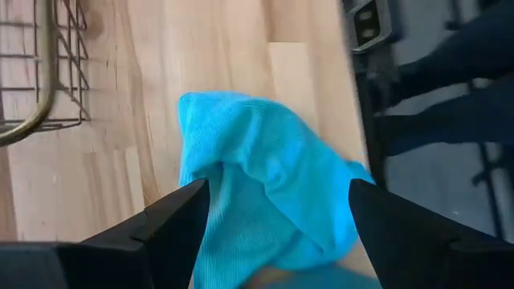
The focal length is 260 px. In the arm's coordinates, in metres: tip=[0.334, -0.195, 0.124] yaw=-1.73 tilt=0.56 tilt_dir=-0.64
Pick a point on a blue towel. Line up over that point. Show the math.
Blue towel: pixel (281, 225)
Where the gripper would land: (233, 187)
Error right in the picture ~ 0.047 m
Error up in the picture ~ -0.035 m
Picture right, in the arm's axes = (cos(yaw), sin(yaw)) = (cos(-1.73), sin(-1.73)) = (-0.159, -0.987)
Picture up, in the arm's axes = (-sin(yaw), cos(yaw)) = (0.987, -0.159)
Move = error right * picture right + error up * picture up = 0.047 * (-0.159, -0.987) + (-0.035) * (0.987, -0.159) = (-0.042, -0.041) m
Target = tip + move = (0.334, -0.195) + (-0.042, -0.041) = (0.292, -0.236) m
Distance to move = sqrt((-0.042)**2 + (-0.041)**2) = 0.059 m
Already lined up (within 0.02 m)? 0.059 >= 0.02, so no
